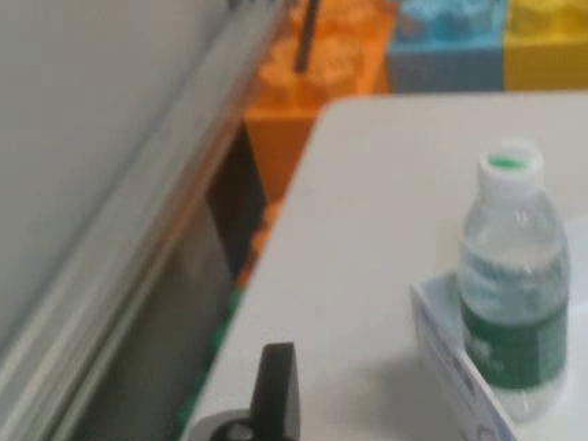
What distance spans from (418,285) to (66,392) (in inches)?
12.30

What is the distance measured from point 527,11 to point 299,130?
314mm

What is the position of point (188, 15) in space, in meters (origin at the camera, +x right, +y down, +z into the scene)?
(-0.126, -0.246, 1.001)

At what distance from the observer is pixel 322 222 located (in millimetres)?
667

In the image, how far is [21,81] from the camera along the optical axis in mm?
707

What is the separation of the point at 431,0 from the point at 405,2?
1.35 inches

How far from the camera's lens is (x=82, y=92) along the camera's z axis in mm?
792

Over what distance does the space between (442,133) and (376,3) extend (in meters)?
0.403

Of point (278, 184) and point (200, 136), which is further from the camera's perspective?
point (278, 184)

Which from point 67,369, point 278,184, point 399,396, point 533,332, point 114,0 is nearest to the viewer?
point 533,332

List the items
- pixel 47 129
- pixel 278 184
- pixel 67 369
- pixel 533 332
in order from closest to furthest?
pixel 533 332 → pixel 67 369 → pixel 47 129 → pixel 278 184

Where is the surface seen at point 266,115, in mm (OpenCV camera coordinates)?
(-32, -123, 970)

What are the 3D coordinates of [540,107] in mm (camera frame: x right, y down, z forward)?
(220, -101, 734)

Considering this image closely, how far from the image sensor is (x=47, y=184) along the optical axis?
746 mm

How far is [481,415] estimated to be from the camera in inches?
17.42

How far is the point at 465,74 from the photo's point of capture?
103.5cm

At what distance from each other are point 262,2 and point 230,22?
0.062 meters

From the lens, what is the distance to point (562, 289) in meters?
0.431

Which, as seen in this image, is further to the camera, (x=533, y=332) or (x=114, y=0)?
(x=114, y=0)

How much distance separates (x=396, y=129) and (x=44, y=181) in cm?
31.6

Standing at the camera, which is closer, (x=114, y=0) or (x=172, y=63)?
(x=114, y=0)

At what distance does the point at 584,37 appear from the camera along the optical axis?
97.6 cm

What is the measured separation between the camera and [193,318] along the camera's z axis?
106.4 centimetres
